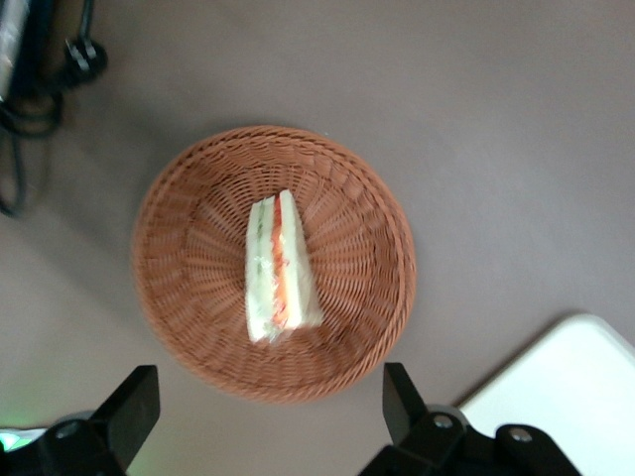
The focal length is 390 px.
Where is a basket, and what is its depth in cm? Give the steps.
Position in the image: (190, 249)
Opposite edges: (133, 264), (415, 264)
Size in pixels = 415 − 133 = 282 px
Actual size ≈ 28.8 cm
Depth = focal length × actual size ÷ size in pixels = 390 × 28.8 ÷ 282 = 39.8 cm
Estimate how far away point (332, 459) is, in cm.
49.4
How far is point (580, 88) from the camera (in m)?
0.376
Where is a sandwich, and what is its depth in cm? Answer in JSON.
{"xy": [279, 268], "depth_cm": 34.4}
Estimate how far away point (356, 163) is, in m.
0.358
